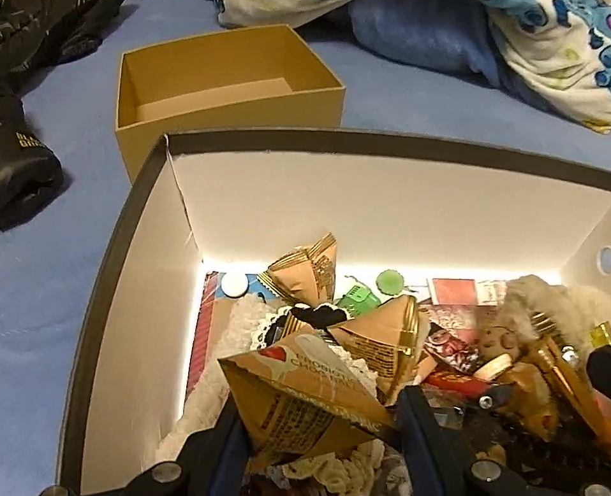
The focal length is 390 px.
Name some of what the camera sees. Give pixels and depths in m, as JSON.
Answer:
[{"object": "tan triangular snack packet", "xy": [299, 405], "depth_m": 0.092}, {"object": "large black-rimmed box", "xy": [401, 201], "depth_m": 0.238}, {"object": "smaller tan cardboard box", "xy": [222, 86], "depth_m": 0.450}]

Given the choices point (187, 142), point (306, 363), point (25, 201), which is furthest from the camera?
point (25, 201)

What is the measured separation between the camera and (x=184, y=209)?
246mm

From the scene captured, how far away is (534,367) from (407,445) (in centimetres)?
13.3

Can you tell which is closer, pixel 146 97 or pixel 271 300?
pixel 271 300

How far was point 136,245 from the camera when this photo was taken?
17.9 centimetres

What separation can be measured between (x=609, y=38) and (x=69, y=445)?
680 millimetres

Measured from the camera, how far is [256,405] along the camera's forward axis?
0.297 feet

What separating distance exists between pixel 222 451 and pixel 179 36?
26.49 inches

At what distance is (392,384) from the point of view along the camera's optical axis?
0.174 meters

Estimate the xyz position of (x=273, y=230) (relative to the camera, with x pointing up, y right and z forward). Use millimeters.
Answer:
(12, -22, 263)

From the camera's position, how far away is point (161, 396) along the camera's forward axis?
0.196m

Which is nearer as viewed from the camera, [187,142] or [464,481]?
[464,481]

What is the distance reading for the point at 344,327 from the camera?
19.0cm

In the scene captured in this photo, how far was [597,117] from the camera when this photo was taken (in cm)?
43.6

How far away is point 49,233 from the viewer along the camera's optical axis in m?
0.306

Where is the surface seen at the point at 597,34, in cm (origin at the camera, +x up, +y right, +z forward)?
(31.8, 39.5, 37.5)
